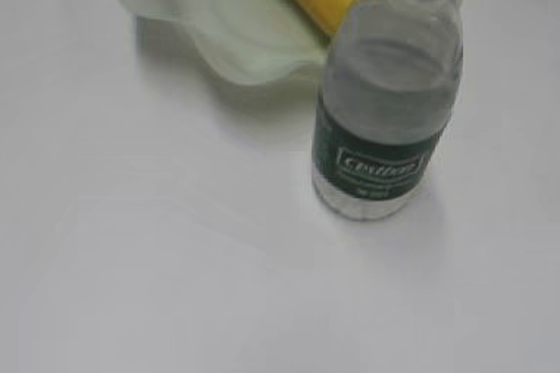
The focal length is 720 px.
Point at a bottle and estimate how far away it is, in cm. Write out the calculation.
Pixel: (391, 78)
Edge pixels: (327, 65), (457, 87)
Span in the image = √((457 - 327)² + (87 - 65)²) = 132 px
Physical span ≈ 5.8 cm
Depth = focal length × physical span / span in the image = 720 × 5.8 / 132 = 31.6 cm
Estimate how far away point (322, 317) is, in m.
0.374
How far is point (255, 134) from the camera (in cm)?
41.5
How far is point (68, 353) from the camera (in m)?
0.347
